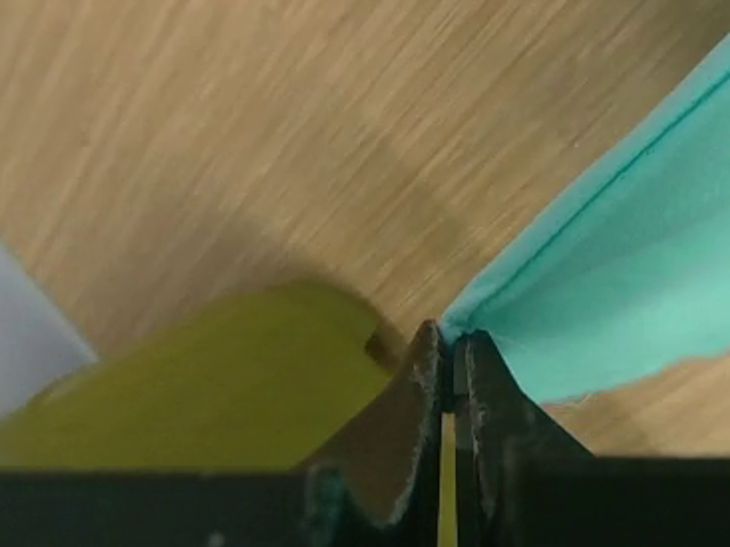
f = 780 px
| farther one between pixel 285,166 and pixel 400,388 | pixel 285,166 |
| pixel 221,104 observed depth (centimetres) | 34.0 |
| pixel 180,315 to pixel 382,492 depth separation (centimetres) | 33.3 |
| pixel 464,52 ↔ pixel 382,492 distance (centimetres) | 22.1 |
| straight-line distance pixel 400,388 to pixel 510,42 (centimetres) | 18.2 |
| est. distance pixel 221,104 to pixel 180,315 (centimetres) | 11.9 |
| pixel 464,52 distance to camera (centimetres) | 27.1 |
